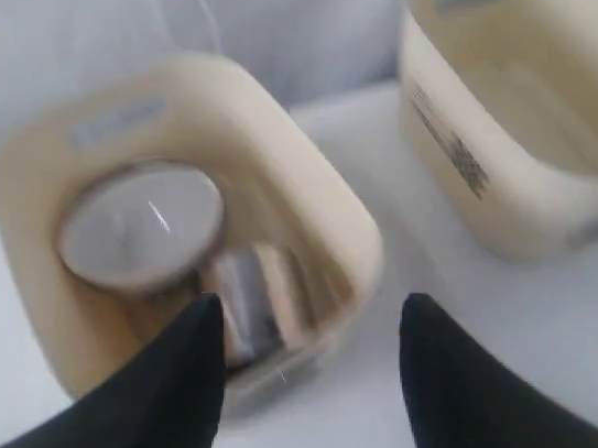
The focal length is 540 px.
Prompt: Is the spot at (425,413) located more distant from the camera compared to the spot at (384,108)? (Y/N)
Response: N.

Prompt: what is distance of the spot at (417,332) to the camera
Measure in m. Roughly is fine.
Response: 0.12m.

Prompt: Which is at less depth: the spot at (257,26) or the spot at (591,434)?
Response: The spot at (591,434).

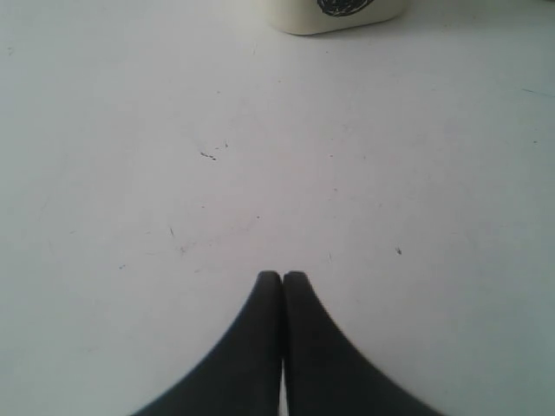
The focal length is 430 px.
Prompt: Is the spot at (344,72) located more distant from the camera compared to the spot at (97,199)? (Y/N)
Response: Y.

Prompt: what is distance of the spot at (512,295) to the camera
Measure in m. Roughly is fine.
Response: 0.23m.

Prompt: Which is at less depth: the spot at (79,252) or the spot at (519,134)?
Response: The spot at (79,252).

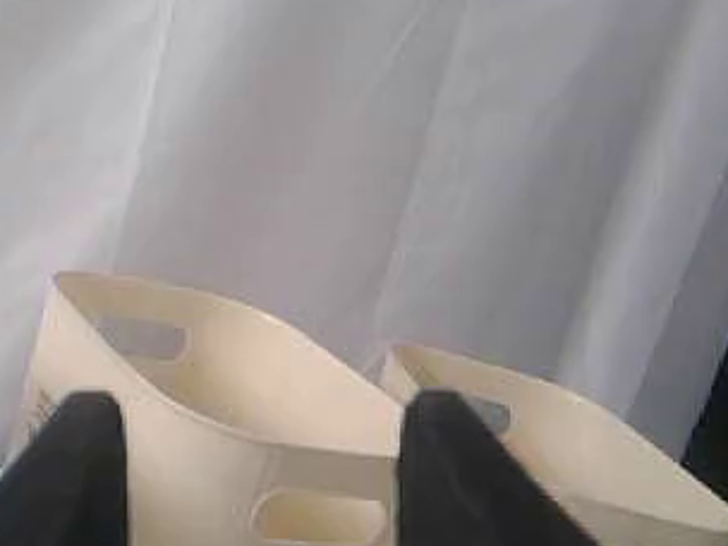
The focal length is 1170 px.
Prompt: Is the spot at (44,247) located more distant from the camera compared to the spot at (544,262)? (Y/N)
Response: N.

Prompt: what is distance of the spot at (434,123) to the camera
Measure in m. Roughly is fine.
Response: 0.90m.

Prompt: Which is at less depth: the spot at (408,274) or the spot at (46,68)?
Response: The spot at (46,68).

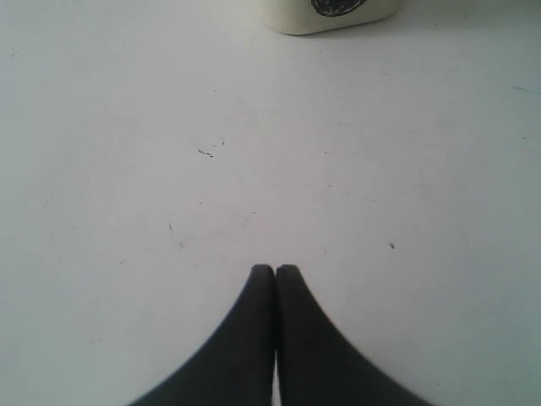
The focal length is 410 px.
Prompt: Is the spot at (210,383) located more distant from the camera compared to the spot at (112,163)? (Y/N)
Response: N.

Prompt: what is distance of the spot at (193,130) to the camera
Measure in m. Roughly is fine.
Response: 0.36m.

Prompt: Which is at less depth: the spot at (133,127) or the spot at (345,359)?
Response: The spot at (345,359).

